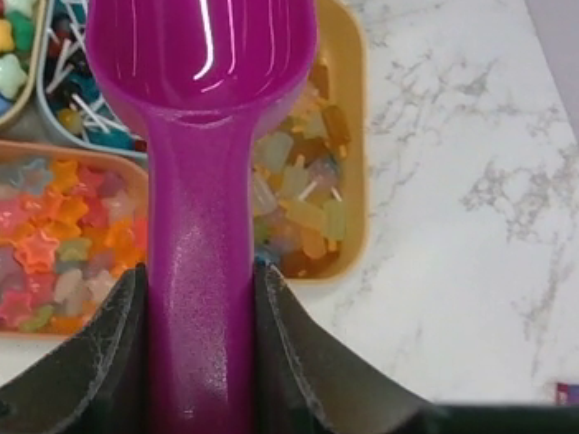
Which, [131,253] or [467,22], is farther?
[467,22]

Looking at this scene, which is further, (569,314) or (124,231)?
(569,314)

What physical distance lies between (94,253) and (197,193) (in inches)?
9.93

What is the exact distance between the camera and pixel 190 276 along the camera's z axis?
128 mm

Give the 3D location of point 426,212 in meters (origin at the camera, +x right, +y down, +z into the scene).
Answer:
(0.100, -0.004, 0.495)

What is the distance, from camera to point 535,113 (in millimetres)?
556

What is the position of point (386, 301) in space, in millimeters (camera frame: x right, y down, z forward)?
(67, 59, 471)

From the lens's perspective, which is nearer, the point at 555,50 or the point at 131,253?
the point at 131,253

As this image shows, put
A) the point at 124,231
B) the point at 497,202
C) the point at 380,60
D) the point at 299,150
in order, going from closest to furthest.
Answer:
the point at 124,231 < the point at 299,150 < the point at 380,60 < the point at 497,202

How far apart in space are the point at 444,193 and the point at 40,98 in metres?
0.306

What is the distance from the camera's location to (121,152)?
34.9 centimetres

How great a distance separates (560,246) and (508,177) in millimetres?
73

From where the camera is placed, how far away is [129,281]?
12.8 cm

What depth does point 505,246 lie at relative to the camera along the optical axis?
52.6 centimetres

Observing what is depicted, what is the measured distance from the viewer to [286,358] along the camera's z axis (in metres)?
0.093

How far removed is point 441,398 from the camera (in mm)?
483

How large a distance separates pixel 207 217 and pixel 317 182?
30.1cm

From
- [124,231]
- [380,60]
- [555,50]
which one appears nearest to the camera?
[124,231]

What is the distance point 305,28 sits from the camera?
154mm

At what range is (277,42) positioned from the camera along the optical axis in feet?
0.496

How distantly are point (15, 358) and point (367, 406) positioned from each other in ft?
1.077

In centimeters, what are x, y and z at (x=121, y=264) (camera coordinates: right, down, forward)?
(-9.9, 2.8, 37.1)

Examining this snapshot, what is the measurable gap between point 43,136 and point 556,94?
425mm
